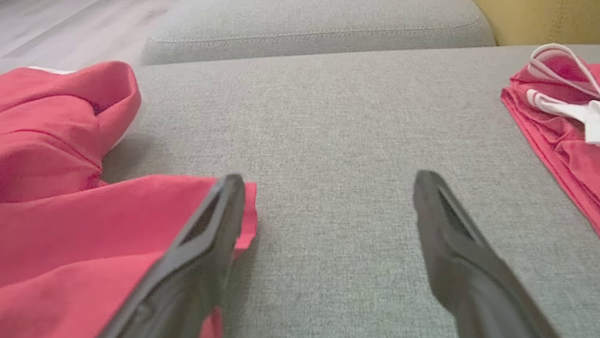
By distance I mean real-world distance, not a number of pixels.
Can you estimate how far pixel (180, 49) is from pixel (17, 255)? Answer in a sentence.
=> My estimate is 50.6 cm.
When you look at this photo, can you tell me which of the two, pixel (245, 124) or pixel (180, 49), is positioned farther away from the camera that took it? Tell me briefly.
=> Looks like pixel (180, 49).
How far from the camera would you say pixel (591, 239) is? Tell me briefly.
=> Close to 19.5 cm.
Pixel (427, 73) nearer to the lens than pixel (17, 255)?
=> No.
Quick one: depth of pixel (579, 130)? Answer in a sentence.
=> Its depth is about 23.6 cm.
how far between pixel (591, 239) and pixel (579, 130)
Tell me briefly.
=> approx 7.3 cm
How far is pixel (416, 43) from me, looking through this camera? Answer in a sentence.
=> That's 60.2 cm.
